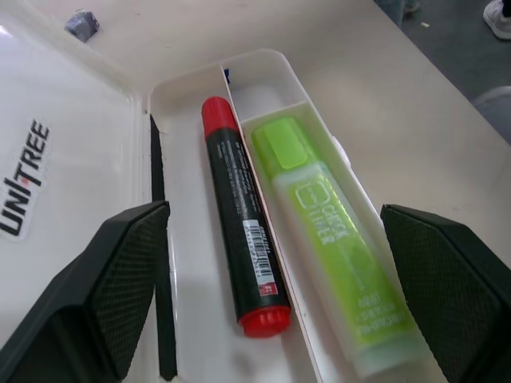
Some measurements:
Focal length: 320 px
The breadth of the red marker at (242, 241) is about 1.8 centimetres.
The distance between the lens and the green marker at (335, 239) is 11.3 centimetres.
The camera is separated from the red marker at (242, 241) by 11.8 centimetres.
